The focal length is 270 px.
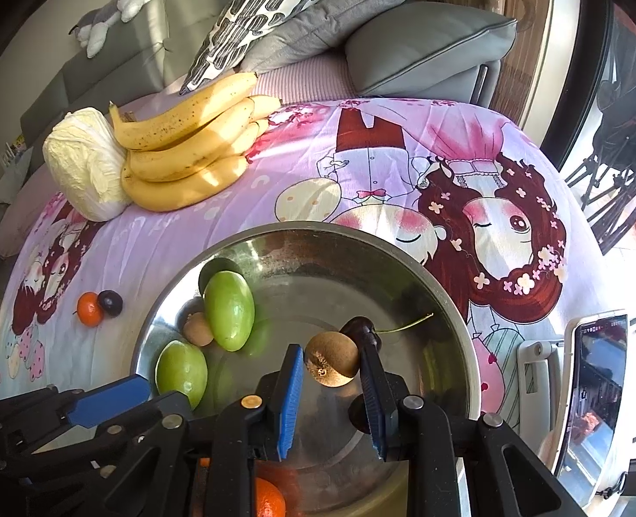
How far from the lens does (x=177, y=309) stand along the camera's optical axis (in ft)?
0.609

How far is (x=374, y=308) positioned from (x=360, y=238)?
4.9 cm

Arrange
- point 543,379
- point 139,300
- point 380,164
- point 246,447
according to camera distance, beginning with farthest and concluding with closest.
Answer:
point 380,164
point 139,300
point 543,379
point 246,447

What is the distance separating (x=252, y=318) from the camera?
0.585 ft

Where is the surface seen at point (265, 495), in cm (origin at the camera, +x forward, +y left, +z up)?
(10.4, 3.2, -13.2)

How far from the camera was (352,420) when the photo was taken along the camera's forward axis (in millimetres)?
142

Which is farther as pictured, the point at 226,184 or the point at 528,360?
the point at 226,184

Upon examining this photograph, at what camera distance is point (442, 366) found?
138 mm

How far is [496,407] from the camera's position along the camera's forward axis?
12.9cm

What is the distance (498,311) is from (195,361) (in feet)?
0.716

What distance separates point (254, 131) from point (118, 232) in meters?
0.219

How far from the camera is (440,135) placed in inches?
11.04

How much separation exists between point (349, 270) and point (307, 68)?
0.474 metres

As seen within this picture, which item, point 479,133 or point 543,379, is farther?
point 479,133

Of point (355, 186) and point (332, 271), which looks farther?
point (355, 186)

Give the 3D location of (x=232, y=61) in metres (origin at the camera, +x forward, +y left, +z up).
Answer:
(0.455, 0.194, 0.445)

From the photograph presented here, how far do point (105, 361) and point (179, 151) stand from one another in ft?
0.750

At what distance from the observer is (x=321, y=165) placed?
0.274 metres

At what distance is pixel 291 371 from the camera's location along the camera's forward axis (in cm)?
9.5

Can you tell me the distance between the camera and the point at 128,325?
20.5 cm

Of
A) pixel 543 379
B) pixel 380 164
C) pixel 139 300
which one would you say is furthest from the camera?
pixel 380 164

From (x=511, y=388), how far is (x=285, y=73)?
59.8 cm

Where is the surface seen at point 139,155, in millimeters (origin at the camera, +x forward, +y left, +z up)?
(245, 209, 126)
